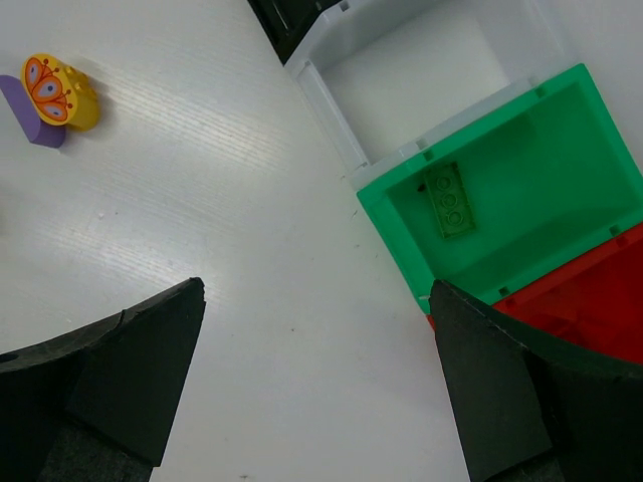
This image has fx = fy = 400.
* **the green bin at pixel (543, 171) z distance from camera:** 35 cm
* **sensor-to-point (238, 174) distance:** 37 cm
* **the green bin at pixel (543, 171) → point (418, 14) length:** 18 cm
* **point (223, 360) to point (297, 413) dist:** 9 cm
